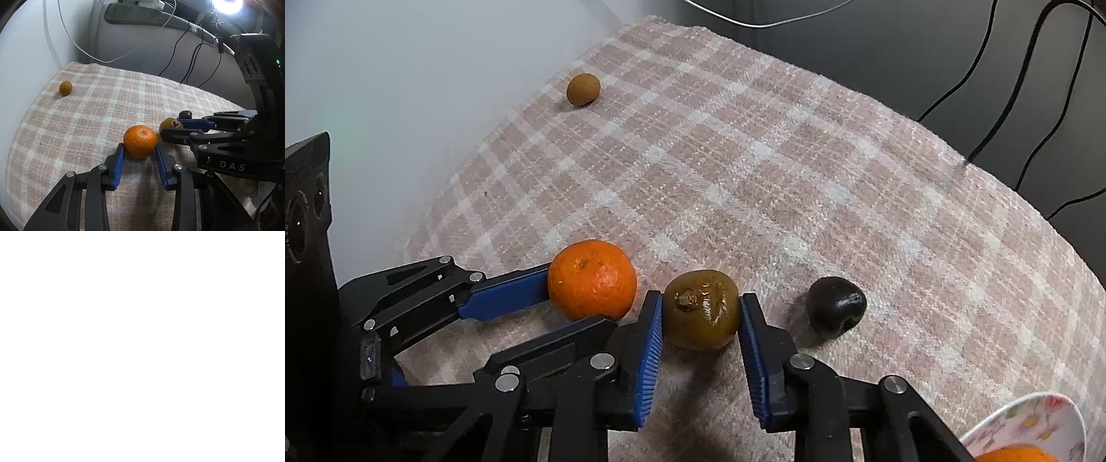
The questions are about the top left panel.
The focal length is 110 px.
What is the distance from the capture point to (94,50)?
0.337 meters

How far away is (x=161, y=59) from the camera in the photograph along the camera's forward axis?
0.361m

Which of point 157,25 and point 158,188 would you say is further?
point 157,25

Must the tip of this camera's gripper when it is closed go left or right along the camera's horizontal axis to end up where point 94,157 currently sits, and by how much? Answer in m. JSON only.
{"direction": "left", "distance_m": 0.054}

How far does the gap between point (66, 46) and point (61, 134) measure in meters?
0.239

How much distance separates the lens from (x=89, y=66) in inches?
9.11

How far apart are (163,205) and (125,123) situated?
12.1 cm

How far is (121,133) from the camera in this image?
0.145 metres

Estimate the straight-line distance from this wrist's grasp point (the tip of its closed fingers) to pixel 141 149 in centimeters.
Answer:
2.3

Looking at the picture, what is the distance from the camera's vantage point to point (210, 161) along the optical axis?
6.0cm

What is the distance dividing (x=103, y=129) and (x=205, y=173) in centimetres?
13.0

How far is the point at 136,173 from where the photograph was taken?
116 millimetres

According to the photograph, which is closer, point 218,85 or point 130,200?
point 130,200

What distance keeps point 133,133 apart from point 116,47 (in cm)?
35.8

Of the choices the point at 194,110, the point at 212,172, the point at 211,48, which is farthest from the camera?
the point at 211,48

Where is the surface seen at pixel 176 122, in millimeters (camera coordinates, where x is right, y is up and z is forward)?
(49, -5, 143)

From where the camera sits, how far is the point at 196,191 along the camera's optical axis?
11.2cm

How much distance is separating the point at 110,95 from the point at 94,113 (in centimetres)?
4.8

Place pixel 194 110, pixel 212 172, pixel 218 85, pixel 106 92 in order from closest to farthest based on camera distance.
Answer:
1. pixel 212 172
2. pixel 106 92
3. pixel 194 110
4. pixel 218 85

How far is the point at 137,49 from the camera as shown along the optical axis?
337mm

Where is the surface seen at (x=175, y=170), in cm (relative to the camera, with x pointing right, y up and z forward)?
(2.6, -4.0, 7.4)

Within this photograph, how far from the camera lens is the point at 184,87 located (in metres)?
0.276

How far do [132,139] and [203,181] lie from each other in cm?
7.8

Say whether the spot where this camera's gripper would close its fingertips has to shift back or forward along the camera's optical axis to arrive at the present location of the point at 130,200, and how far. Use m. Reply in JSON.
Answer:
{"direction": "back", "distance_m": 0.038}

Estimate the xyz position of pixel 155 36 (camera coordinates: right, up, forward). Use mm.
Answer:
(53, 279, 297)

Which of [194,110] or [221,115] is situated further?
[194,110]

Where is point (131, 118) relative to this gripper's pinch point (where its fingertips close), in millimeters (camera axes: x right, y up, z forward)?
(-13, 34, 35)
